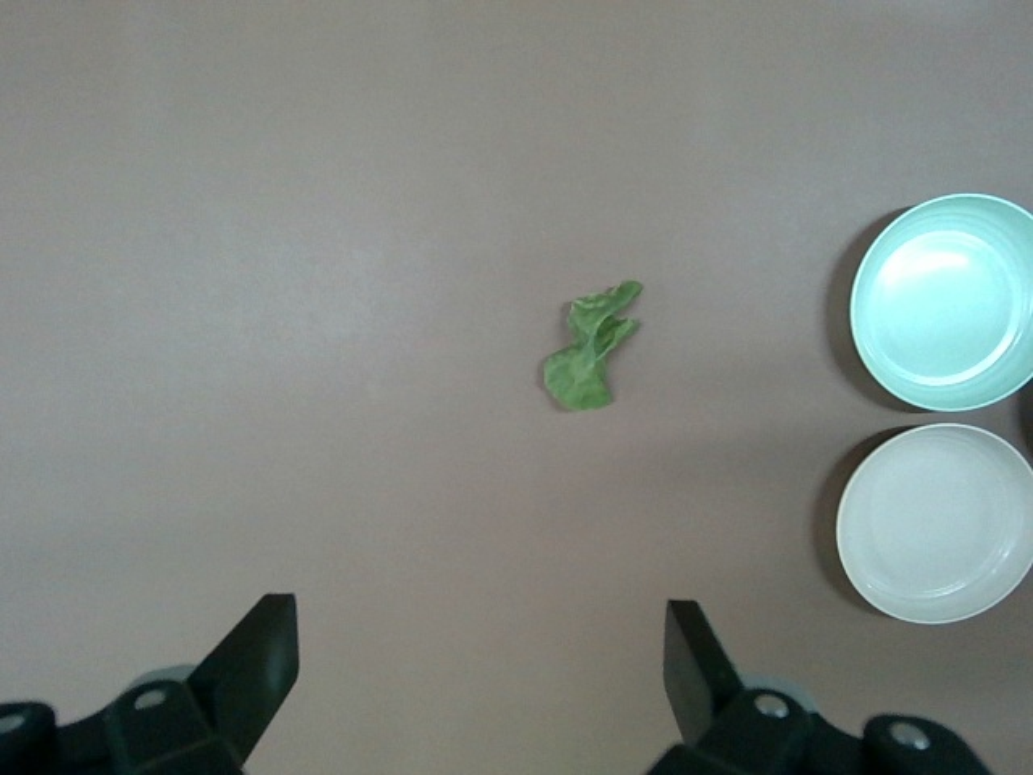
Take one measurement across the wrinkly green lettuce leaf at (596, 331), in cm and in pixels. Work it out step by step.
Actual size ~ 12.1 cm
Edges: (568, 409), (612, 287)
Size in the image = sqrt((612 - 568)**2 + (409 - 287)**2) = 130 px
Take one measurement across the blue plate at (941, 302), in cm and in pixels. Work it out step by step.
Actual size ~ 19.5 cm
Edges: (941, 197), (941, 410)
Size in the image = 410 - 197 = 213 px
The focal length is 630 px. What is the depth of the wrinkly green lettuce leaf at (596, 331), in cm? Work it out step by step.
Distance = focal length * actual size / size in the image = 630 * 12.1 / 130 = 58.6 cm
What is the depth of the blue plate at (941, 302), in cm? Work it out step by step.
Distance = focal length * actual size / size in the image = 630 * 19.5 / 213 = 57.7 cm
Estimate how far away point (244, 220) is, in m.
0.587
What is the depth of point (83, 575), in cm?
62.5
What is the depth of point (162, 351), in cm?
60.0
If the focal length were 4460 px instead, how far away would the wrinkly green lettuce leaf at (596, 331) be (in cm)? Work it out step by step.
Distance = focal length * actual size / size in the image = 4460 * 12.1 / 130 = 415.1 cm
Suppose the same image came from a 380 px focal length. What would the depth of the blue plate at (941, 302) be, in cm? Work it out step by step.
Distance = focal length * actual size / size in the image = 380 * 19.5 / 213 = 34.8 cm
